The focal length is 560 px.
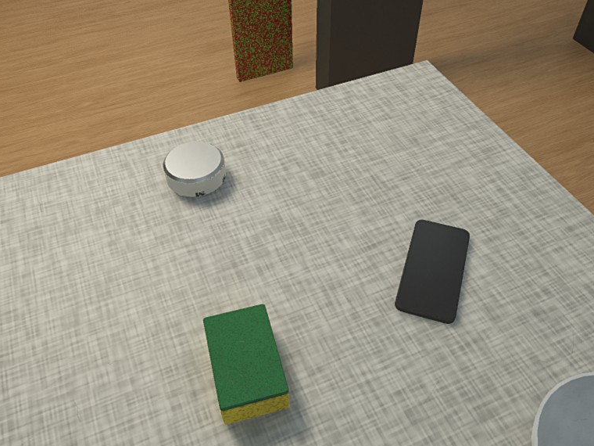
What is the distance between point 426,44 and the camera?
89.04 inches

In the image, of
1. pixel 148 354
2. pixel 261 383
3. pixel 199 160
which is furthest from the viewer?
pixel 199 160

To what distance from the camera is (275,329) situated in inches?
24.98

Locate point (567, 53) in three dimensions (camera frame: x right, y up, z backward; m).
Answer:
(1.069, 0.670, -2.207)

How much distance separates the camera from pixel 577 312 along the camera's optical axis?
64.5 centimetres

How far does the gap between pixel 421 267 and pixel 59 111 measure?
1.724 m

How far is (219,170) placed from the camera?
2.508ft

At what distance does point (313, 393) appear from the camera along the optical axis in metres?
0.583

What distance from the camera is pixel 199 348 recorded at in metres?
0.620

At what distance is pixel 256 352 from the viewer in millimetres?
571

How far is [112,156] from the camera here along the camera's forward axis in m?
0.833

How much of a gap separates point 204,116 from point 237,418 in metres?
1.548

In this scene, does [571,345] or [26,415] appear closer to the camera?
[26,415]

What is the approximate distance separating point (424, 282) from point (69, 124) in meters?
1.655

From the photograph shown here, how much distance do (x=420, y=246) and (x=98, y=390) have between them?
1.344 ft

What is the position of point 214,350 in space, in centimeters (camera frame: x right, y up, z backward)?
(-8.5, -13.1, -57.4)

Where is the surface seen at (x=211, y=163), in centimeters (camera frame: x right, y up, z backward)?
(-11.8, 8.1, -76.8)

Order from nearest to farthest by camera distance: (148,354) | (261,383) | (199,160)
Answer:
(261,383) < (148,354) < (199,160)

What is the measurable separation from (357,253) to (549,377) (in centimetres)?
25.5

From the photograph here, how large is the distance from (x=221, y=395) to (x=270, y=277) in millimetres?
179

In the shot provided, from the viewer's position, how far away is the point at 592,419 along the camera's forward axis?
0.547 m

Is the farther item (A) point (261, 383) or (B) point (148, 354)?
(B) point (148, 354)

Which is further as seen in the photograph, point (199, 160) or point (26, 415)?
point (199, 160)
